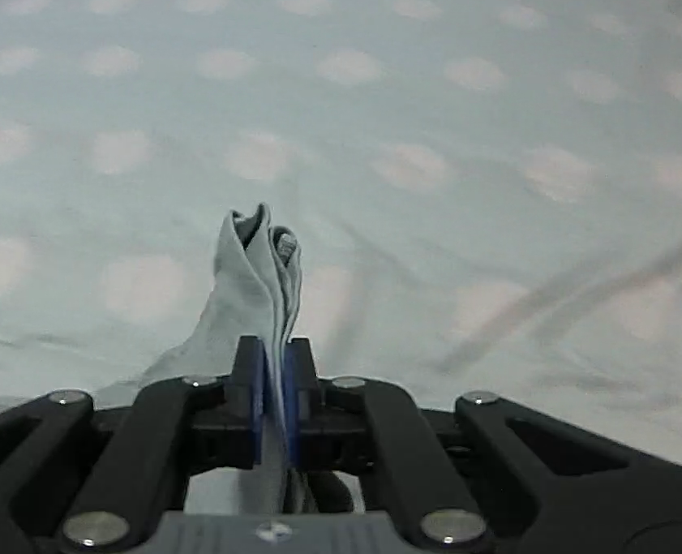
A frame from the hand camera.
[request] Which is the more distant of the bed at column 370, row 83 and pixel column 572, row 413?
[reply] bed at column 370, row 83
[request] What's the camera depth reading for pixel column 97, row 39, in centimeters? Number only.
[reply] 73.8
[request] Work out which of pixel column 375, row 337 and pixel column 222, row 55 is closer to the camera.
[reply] pixel column 375, row 337
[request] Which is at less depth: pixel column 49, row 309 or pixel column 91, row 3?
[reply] pixel column 49, row 309
